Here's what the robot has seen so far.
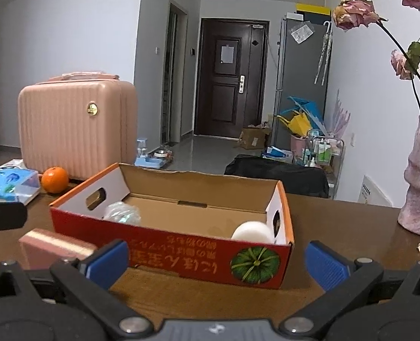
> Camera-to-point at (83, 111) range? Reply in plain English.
Its depth is about 0.543 m.
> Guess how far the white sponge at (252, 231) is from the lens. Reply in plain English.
Roughly 0.344 m.
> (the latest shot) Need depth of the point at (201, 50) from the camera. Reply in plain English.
Somewhere near 4.541 m.
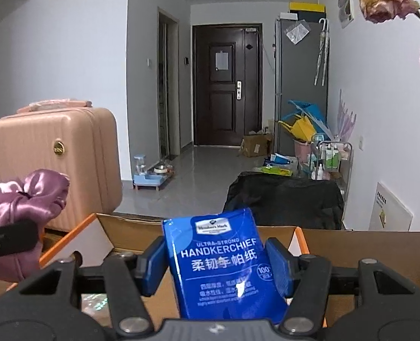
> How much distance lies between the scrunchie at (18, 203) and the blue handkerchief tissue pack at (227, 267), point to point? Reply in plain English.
The distance is about 0.142 m.
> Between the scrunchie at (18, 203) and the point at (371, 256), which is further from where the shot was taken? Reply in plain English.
The point at (371, 256), it's more distant.
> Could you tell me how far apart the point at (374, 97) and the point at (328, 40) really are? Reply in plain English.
1.439 m
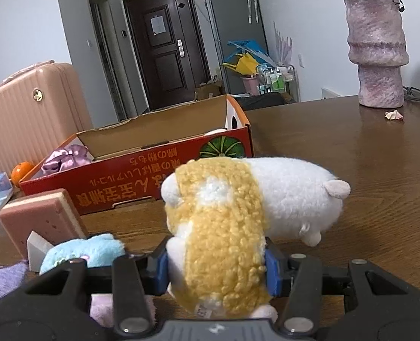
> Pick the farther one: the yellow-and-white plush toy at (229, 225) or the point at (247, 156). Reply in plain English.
The point at (247, 156) is deeper.
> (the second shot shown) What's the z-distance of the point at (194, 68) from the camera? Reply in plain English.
Maybe 4.531 m.
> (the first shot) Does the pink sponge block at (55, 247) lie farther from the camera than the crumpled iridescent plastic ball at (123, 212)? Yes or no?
No.
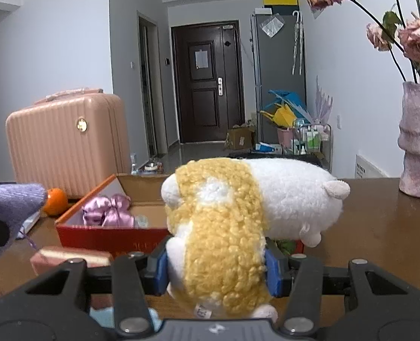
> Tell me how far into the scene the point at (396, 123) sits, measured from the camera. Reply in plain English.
Depth: 0.941 m.
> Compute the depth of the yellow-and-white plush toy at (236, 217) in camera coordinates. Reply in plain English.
That's 0.127 m.
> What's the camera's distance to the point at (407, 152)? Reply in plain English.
0.483 m.
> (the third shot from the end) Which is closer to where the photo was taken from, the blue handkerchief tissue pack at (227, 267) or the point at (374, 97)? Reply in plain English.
The blue handkerchief tissue pack at (227, 267), I think.
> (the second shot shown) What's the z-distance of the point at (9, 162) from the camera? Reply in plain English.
It's roughly 0.458 m from the lens.
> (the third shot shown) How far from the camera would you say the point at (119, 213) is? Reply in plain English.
I'd estimate 0.339 m.
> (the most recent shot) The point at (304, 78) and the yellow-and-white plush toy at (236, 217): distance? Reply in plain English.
Roughly 3.023 m in a straight line.
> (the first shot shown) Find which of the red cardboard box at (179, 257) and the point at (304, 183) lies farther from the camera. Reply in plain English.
The point at (304, 183).
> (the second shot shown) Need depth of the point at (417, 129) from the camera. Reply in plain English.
Somewhere near 0.863 m.
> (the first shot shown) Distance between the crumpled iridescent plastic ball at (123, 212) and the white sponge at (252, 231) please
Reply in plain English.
It's about 0.185 m.
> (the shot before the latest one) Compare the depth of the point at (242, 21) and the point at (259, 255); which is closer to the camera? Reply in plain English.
That would be the point at (259, 255).
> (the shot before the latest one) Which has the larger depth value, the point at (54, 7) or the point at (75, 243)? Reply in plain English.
The point at (54, 7) is farther.
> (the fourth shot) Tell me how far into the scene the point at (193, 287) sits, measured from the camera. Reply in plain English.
It's roughly 0.103 m from the lens.
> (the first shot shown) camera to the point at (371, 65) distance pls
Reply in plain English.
1.372 m or so.
